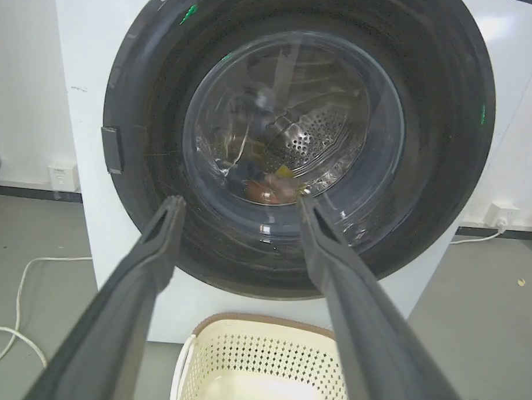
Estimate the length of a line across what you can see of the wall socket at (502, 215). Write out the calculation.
Physical size ≈ 10.8 cm
Edge pixels: (488, 209), (513, 221)
Size in the image = √((513 - 488)² + (221 - 209)²) = 28 px
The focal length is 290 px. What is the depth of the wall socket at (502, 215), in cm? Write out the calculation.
Depth = focal length · physical size / size in the image = 290 · 10.8 / 28 = 111.9 cm
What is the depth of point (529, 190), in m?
1.055
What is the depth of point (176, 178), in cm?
41.6
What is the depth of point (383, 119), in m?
0.385
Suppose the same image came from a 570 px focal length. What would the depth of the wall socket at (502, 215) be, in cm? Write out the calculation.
Depth = focal length · physical size / size in the image = 570 · 10.8 / 28 = 219.9 cm
